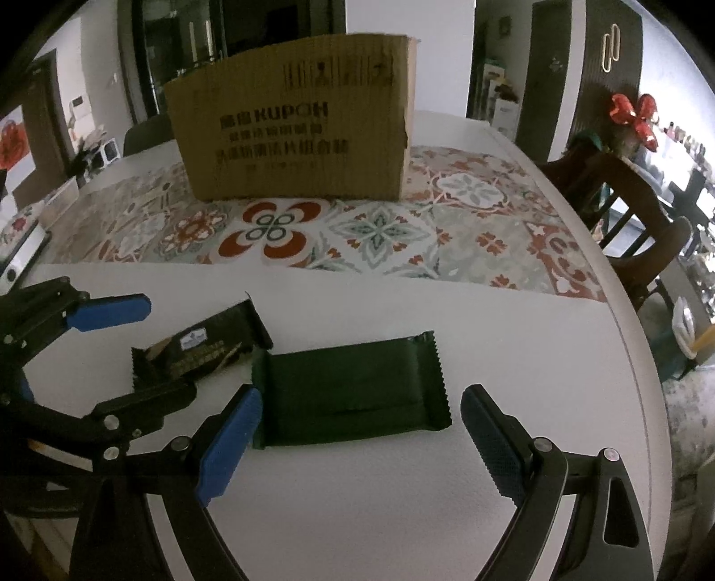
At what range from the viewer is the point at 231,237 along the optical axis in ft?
0.69

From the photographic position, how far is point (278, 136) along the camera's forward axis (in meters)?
0.19

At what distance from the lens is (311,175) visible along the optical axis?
223 mm

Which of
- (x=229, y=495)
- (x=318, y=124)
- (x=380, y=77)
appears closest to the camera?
(x=229, y=495)

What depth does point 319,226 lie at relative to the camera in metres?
0.21

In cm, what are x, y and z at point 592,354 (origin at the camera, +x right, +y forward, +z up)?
(15.3, 13.3, -3.1)

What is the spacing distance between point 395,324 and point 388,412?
0.170ft

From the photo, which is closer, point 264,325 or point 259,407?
point 259,407

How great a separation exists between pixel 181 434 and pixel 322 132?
9.04 inches

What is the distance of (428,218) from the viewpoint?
0.717 feet

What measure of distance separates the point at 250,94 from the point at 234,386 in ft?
0.72

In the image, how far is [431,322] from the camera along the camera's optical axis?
15.3 centimetres

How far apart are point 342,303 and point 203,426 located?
0.344 feet

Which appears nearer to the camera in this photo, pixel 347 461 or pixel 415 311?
pixel 347 461

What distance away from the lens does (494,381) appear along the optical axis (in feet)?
0.42

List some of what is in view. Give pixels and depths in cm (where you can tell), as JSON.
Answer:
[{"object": "patterned mat", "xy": [384, 237], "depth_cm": 20.2}, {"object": "plain dark green snack packet", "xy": [351, 391], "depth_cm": 12.3}, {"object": "red bow-shaped ornament", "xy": [635, 119]}, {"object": "brown cardboard box", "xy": [295, 134], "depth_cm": 19.1}, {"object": "dark wooden chair", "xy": [626, 215]}]

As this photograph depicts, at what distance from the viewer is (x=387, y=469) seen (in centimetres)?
10.5

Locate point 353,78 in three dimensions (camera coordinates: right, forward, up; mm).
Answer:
(-6, 147, 165)
